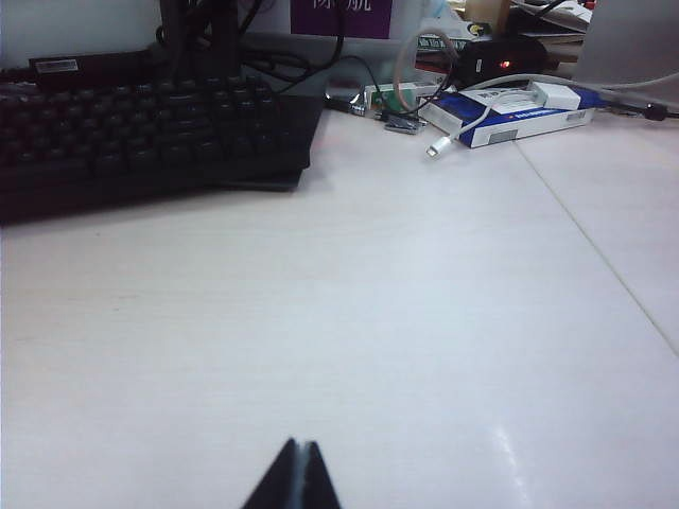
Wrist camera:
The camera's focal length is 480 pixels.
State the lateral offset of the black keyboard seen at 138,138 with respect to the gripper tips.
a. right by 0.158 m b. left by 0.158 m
b.
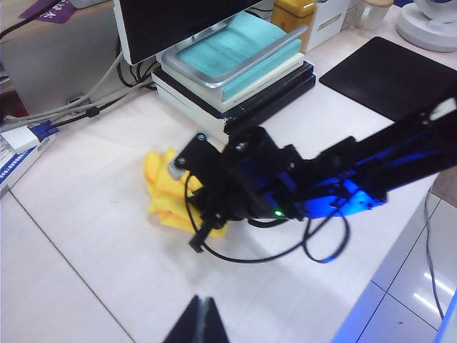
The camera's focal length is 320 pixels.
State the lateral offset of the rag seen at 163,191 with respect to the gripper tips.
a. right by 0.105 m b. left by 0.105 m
b.
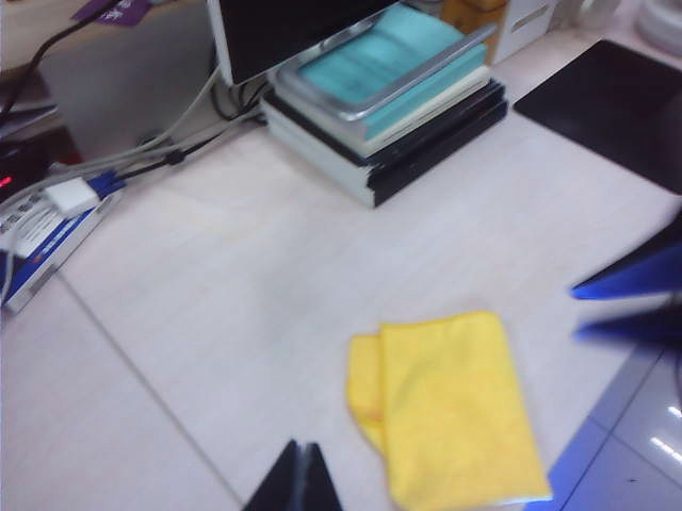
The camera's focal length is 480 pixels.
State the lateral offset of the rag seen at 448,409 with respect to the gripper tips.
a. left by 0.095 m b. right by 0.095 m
b.
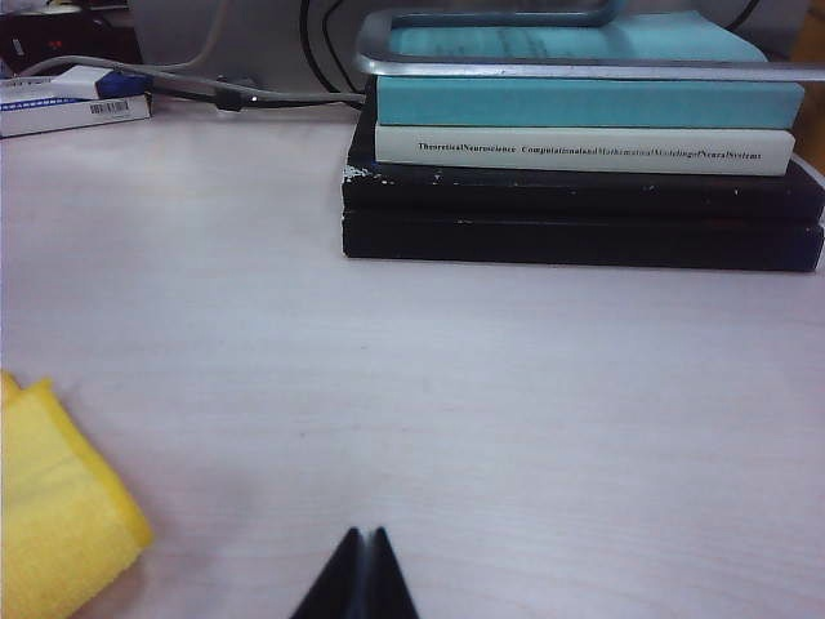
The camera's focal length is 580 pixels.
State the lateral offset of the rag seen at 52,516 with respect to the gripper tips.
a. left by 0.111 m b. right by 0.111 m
a.
